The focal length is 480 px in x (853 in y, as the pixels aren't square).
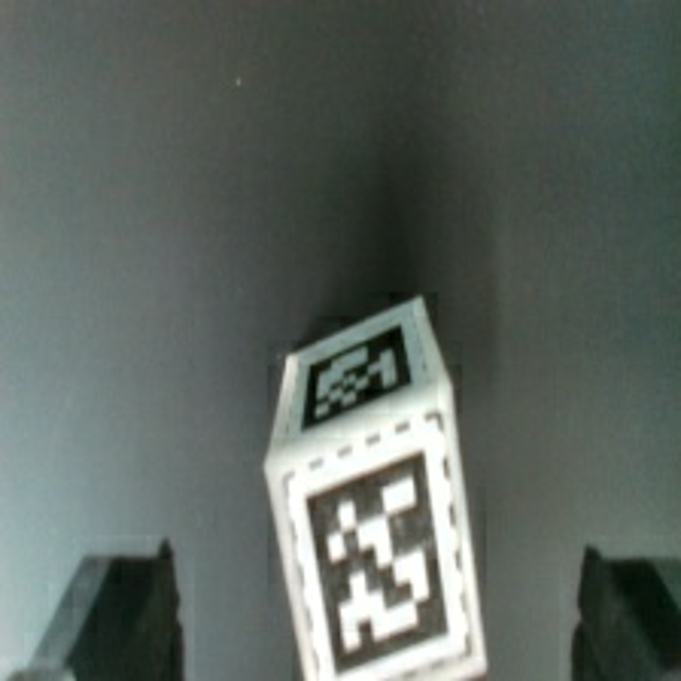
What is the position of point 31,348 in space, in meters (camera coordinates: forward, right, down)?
(0.105, -0.069, 0.002)

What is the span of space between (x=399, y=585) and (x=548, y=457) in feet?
0.158

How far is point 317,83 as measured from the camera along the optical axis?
0.097 meters

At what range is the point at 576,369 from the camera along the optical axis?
0.106 metres

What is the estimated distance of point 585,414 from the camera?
108mm

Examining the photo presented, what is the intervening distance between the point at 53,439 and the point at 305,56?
2.93 inches

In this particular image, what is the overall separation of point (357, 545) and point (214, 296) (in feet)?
0.150

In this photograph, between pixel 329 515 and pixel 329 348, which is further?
pixel 329 348

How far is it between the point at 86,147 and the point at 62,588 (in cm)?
6.0

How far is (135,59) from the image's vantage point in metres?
0.096

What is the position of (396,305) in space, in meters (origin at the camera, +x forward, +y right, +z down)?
(0.104, 0.011, -0.004)

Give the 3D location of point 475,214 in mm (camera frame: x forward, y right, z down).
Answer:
(101, 27, -14)

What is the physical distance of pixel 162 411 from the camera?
0.354 feet

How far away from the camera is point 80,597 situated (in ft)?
0.234

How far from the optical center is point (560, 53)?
9.6 cm

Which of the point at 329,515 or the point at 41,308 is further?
the point at 41,308

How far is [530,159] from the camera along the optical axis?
99mm

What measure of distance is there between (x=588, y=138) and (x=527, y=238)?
16 millimetres

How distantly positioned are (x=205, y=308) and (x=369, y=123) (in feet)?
0.136

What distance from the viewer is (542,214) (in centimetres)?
10.1

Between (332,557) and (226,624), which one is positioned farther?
(226,624)
